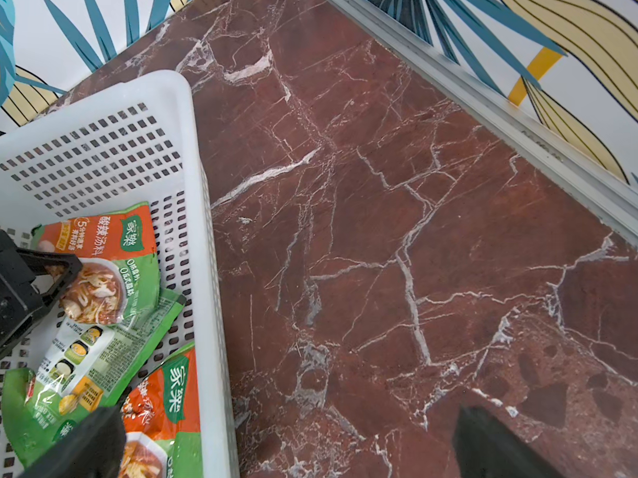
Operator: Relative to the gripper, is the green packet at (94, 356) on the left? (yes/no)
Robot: yes
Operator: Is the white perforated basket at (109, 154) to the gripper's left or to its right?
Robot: left
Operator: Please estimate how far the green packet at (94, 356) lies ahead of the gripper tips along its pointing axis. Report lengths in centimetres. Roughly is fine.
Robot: 17
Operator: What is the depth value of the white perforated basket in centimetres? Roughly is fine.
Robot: 35
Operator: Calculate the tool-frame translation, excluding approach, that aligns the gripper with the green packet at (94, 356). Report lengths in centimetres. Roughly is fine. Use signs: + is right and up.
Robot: (-17, -15)
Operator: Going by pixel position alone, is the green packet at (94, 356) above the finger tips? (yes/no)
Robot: yes
